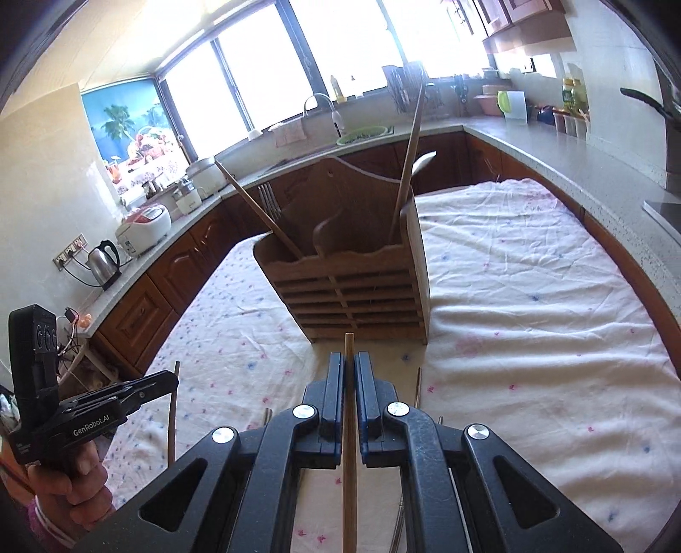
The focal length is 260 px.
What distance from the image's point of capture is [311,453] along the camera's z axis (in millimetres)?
64

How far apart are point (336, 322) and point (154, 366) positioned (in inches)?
14.80

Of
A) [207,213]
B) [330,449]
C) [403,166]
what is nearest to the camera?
[330,449]

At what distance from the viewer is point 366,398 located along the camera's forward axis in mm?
82

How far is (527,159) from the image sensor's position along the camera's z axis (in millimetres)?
453

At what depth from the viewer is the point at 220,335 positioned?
380 mm

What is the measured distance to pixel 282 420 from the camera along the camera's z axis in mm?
71

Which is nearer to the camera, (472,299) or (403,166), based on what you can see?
(472,299)

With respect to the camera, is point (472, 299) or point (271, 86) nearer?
point (472, 299)

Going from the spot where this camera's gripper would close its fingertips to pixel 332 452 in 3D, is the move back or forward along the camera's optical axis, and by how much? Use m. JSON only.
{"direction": "back", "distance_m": 0.064}

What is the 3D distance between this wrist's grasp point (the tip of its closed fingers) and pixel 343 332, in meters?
0.149

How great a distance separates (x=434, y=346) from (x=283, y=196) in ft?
4.380

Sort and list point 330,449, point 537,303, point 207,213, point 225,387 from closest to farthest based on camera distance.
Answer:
point 330,449, point 537,303, point 225,387, point 207,213

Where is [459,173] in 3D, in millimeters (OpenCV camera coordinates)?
(558, -584, 1110)

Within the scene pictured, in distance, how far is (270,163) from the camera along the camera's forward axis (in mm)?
1761

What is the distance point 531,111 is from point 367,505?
5.169ft

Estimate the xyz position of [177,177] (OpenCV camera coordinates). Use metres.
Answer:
(-1.458, -0.995, 1.764)

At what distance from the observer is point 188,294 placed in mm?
1150

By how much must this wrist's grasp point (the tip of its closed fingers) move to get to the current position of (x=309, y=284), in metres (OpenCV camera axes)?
(-0.035, -0.043, 0.114)

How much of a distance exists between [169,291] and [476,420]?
1277mm

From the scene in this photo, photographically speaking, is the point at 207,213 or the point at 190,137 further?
the point at 190,137

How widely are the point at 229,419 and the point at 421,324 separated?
233 mm

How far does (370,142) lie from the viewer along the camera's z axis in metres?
1.099

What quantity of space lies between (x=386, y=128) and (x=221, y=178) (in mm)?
1248

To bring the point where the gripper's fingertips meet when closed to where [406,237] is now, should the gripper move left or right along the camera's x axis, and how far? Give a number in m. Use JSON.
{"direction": "right", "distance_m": 0.042}

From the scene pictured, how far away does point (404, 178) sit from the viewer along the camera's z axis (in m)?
0.185

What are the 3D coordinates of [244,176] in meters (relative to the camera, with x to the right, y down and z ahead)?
(-0.780, -0.895, 1.780)
